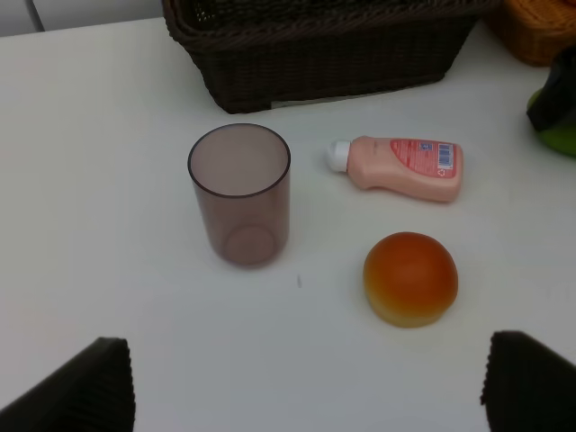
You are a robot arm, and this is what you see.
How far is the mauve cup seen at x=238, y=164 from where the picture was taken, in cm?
about 39.0 centimeters

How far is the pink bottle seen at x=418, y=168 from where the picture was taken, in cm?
about 44.8 centimeters

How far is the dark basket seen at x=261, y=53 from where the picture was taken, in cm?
about 46.4 centimeters

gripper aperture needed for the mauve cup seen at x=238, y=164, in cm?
about 6.4 centimeters

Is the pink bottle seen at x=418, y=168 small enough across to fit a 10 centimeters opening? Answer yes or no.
yes

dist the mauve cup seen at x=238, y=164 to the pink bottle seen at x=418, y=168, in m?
about 0.153 meters

